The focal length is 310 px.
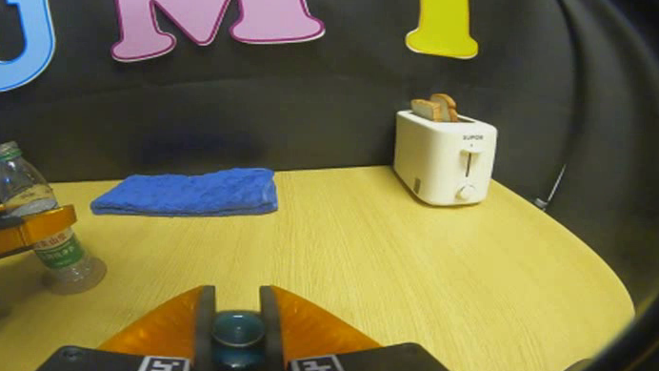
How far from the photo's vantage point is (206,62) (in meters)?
0.497

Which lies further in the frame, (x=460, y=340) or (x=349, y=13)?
(x=349, y=13)

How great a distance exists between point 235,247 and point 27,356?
33.1 cm

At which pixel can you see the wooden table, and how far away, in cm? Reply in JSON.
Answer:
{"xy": [386, 277], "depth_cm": 37.0}

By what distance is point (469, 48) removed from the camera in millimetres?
591

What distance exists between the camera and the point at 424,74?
611mm

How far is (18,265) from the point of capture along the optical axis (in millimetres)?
270

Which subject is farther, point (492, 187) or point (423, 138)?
point (492, 187)

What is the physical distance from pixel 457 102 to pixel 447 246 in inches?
16.28

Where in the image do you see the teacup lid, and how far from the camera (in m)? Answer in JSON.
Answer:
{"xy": [237, 333], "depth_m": 0.102}

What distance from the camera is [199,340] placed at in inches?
3.34

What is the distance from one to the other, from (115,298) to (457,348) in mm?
390

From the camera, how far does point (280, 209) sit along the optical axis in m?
0.531

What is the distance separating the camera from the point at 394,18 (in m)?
0.527

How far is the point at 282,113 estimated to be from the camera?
0.600 m

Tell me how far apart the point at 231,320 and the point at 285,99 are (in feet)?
1.773

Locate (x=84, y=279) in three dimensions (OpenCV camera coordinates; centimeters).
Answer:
(-30.9, 15.0, 28.8)

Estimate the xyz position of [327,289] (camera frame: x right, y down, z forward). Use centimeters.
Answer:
(0.3, 13.7, 34.4)
